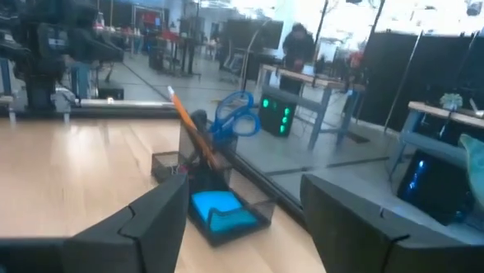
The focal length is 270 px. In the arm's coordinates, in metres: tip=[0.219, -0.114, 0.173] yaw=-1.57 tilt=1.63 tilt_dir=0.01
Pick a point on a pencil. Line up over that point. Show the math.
Pencil: at (189, 122)
Going straight down, the gripper lands: below the image
Gap right in the image ≈ -0.053 m
Gap up in the image ≈ 0.350 m
Image right, in the arm's axes = (cos(yaw), sin(yaw)) = (cos(-1.57), sin(-1.57)) = (0.001, -1.000)
Image up, in the arm's axes = (-sin(yaw), cos(yaw)) = (1.000, 0.001)
Move = gap right × image right + gap up × image up = -0.053 × (0.001, -1.000) + 0.350 × (1.000, 0.001) = (0.350, 0.053) m
Target = tip + move = (0.219, -0.114) + (0.350, 0.053) = (0.569, -0.061) m
Length of the move = √(0.350² + 0.053²) = 0.354 m
Lined up to begin with (within 0.02 m)? 0.354 ≥ 0.02, so no
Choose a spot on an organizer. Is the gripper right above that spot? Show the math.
Organizer: at (203, 178)
Going straight down, the gripper lands: below the image
Gap right in the image ≈ -0.015 m
Gap up in the image ≈ 0.289 m
Image right, in the arm's axes = (cos(yaw), sin(yaw)) = (cos(-1.57), sin(-1.57)) = (0.001, -1.000)
Image up, in the arm's axes = (-sin(yaw), cos(yaw)) = (1.000, 0.001)
Move = gap right × image right + gap up × image up = -0.015 × (0.001, -1.000) + 0.289 × (1.000, 0.001) = (0.289, 0.015) m
Target = tip + move = (0.219, -0.114) + (0.289, 0.015) = (0.508, -0.099) m
Length of the move = √(0.289² + 0.015²) = 0.289 m
Lined up (within 0.02 m)? 0.289 ≥ 0.02, so no
